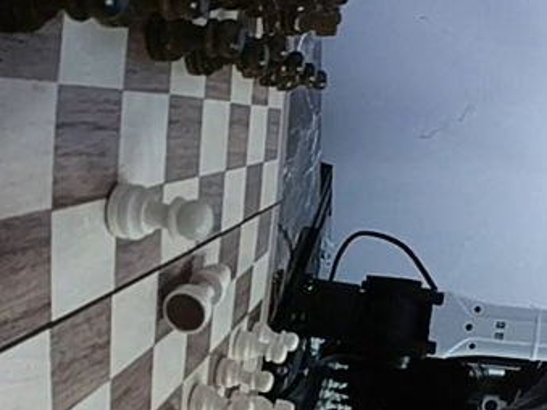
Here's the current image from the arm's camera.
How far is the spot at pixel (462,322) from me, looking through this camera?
50.1 centimetres

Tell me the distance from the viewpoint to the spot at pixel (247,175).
27.3 centimetres

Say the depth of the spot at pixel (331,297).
55.7 centimetres

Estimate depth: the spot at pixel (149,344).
18.6 centimetres

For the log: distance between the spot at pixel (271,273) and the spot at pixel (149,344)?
17.3 centimetres

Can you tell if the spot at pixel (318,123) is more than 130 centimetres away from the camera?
No

